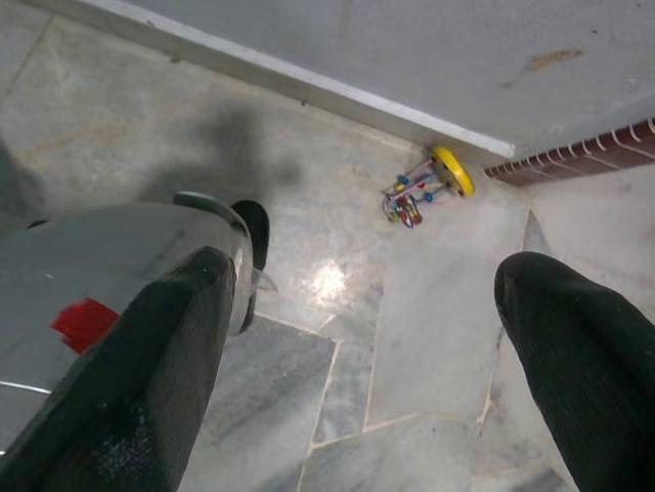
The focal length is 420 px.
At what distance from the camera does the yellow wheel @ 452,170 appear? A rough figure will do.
0.56 m

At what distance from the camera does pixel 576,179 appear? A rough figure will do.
0.67 m

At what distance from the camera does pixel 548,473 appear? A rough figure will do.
0.69 m

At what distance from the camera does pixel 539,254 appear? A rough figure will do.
0.09 m

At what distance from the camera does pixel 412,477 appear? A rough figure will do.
0.67 m

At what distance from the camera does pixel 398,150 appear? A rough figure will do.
0.64 m

